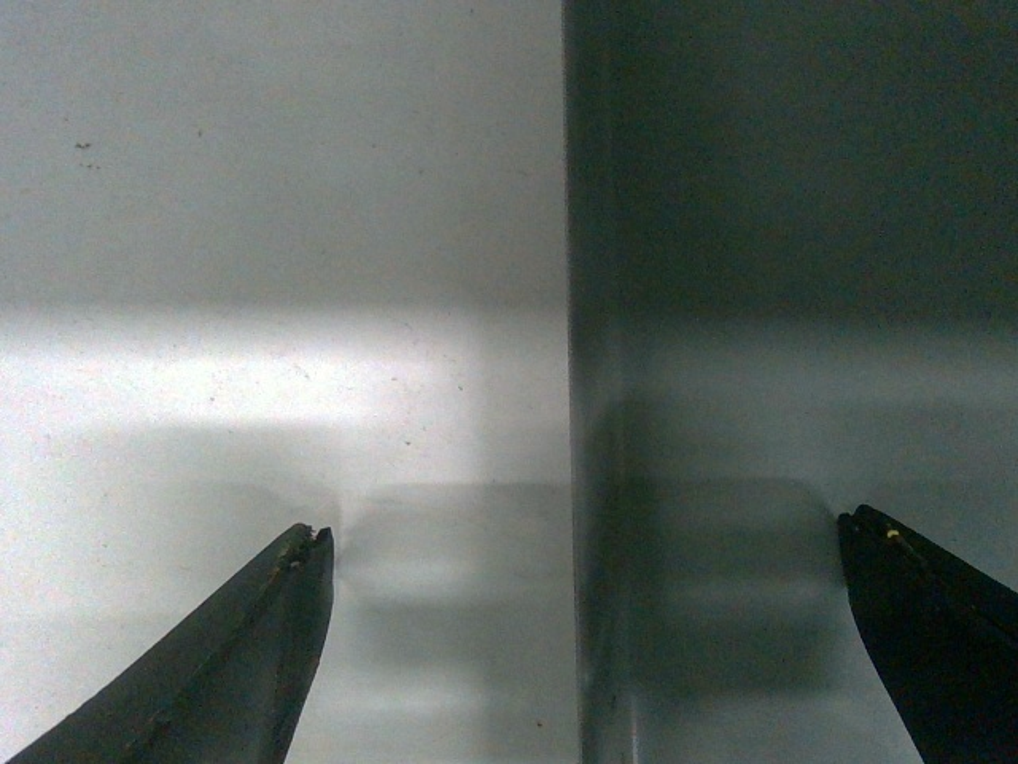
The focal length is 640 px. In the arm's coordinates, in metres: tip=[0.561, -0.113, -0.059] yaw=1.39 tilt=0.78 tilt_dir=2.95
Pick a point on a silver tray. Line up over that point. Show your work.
Silver tray: at (764, 319)
Going straight down, the gripper lands at: (580, 540)
Offset right in the image ≈ 0.033 m
Offset up in the image ≈ 0.036 m
Image right, in the arm's axes = (cos(yaw), sin(yaw)) = (cos(1.39), sin(1.39)) = (0.180, 0.984)
Image up, in the arm's axes = (-sin(yaw), cos(yaw)) = (-0.984, 0.180)
Move = offset right × image right + offset up × image up = 0.033 × (0.180, 0.984) + 0.036 × (-0.984, 0.180) = (-0.029, 0.039) m
Goal = tip + move = (0.561, -0.113) + (-0.029, 0.039) = (0.532, -0.074) m
Length of the move = √((-0.029)² + 0.039²) = 0.049 m
Lined up before the move (within 0.02 m)? 0.049 ≥ 0.02, so no
